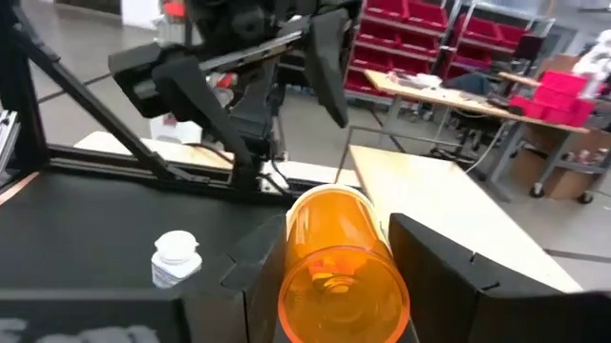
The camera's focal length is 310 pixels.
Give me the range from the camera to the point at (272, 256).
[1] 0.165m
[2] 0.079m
[2]

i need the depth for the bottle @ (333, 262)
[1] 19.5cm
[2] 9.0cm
[2]

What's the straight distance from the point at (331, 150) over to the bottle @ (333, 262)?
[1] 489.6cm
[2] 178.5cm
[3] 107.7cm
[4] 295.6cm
[4]

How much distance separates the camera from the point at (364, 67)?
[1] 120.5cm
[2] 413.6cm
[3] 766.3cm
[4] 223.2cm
[2]

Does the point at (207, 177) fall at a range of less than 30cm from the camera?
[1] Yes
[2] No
[2]

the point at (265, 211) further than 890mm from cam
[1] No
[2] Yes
[1]

